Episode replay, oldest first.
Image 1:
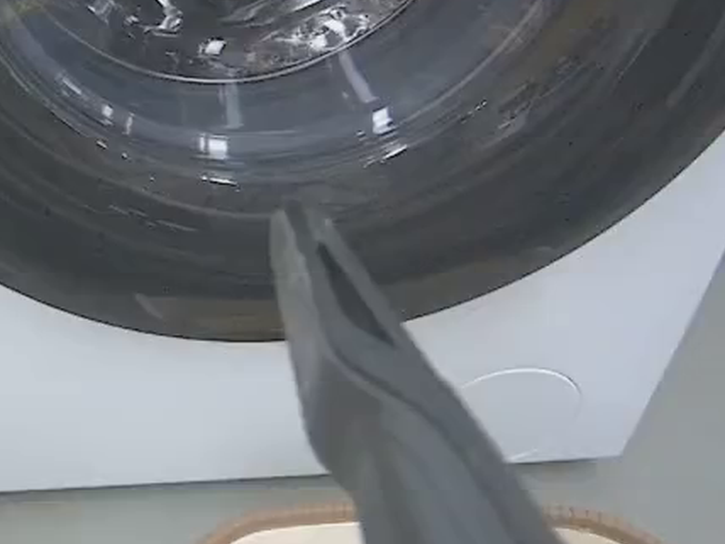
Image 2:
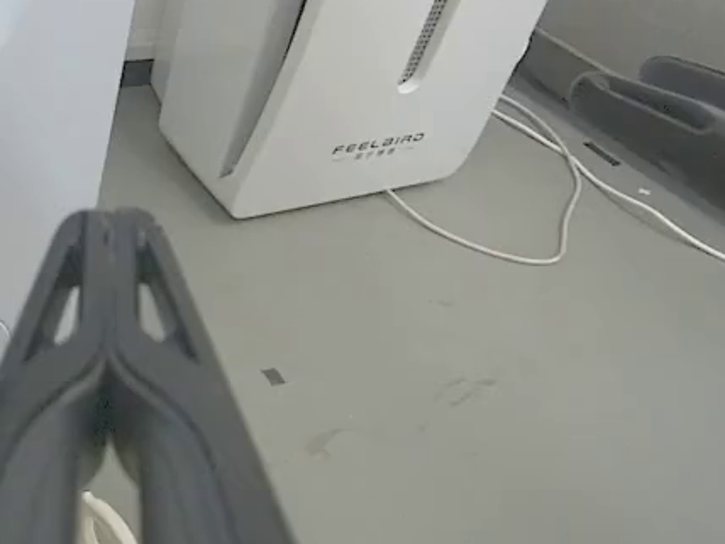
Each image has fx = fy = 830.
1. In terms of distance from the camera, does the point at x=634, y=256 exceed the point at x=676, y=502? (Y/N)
Y
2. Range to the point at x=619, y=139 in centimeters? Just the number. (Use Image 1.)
46.4
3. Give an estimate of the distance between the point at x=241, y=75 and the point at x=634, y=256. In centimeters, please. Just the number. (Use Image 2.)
59.2
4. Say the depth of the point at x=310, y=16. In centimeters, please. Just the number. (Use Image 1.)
47.4
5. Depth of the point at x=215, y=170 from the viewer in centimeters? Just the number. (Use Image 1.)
47.4
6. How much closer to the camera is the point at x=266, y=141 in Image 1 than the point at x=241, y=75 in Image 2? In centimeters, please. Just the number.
43.1
